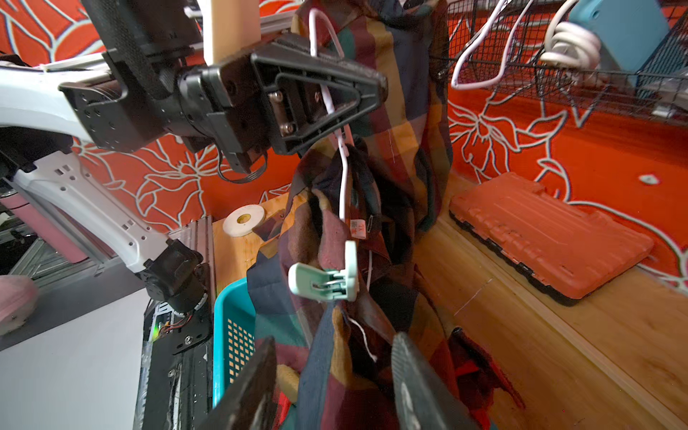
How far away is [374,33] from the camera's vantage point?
0.38 meters

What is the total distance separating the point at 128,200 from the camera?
65.9 cm

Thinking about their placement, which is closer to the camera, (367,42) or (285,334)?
(285,334)

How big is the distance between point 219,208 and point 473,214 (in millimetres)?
719

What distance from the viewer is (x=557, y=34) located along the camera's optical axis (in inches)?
11.13

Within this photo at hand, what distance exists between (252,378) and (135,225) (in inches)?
17.75

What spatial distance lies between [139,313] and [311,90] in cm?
61.4

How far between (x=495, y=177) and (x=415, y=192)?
34.9cm

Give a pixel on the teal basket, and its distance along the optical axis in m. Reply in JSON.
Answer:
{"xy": [232, 335], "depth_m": 0.364}

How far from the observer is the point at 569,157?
1.588ft

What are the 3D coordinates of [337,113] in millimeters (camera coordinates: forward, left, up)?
(162, -1, 60)

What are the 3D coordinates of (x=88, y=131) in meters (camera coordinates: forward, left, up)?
(0.237, 0.245, 0.072)

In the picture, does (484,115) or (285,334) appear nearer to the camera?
(285,334)

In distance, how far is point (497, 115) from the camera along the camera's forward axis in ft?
1.92

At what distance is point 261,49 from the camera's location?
149mm

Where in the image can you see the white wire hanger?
[343,178]

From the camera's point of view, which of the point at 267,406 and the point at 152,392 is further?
the point at 152,392

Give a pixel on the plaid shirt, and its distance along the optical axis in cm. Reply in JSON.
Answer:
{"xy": [405, 112], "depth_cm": 42.7}

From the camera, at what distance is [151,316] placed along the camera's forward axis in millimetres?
498

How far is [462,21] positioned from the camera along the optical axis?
55.3 cm
